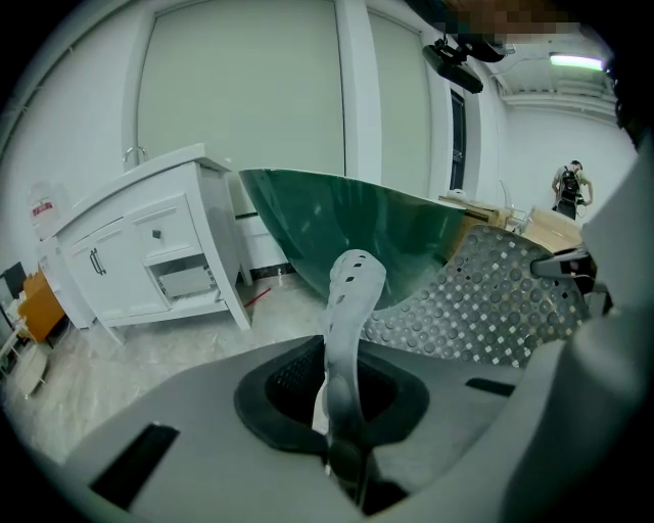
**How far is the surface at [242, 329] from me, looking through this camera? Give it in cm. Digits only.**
54

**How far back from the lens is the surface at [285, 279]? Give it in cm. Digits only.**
82

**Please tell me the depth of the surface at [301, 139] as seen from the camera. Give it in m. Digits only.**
0.91

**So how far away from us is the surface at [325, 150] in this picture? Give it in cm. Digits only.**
100

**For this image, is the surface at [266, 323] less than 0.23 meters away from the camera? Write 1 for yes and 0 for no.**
0

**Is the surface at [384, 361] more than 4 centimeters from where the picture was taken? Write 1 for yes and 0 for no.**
1

